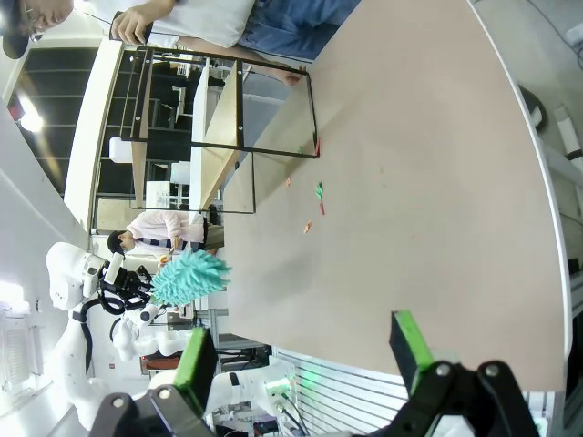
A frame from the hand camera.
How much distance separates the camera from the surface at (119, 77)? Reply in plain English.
The distance from the camera to the surface at (119, 77) is 530.7 centimetres.

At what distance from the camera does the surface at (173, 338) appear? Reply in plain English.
From where the picture was taken, the surface at (173, 338) is about 224.5 centimetres away.

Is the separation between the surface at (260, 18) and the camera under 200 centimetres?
yes

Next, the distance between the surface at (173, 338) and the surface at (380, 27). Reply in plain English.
The segment joining the surface at (173, 338) and the surface at (380, 27) has a length of 237.6 centimetres.

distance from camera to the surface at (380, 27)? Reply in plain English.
The surface at (380, 27) sits 43.2 centimetres from the camera.

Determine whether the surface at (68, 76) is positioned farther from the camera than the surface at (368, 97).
yes

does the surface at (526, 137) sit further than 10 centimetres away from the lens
yes

